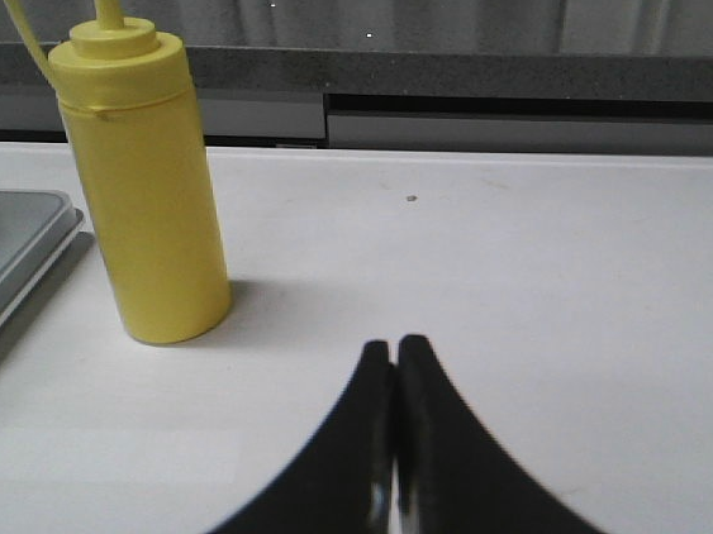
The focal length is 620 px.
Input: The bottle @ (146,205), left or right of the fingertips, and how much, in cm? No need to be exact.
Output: Left: 13 cm.
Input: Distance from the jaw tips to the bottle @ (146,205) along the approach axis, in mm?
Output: 189 mm.
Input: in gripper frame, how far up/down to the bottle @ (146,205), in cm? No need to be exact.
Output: Down: 3 cm.
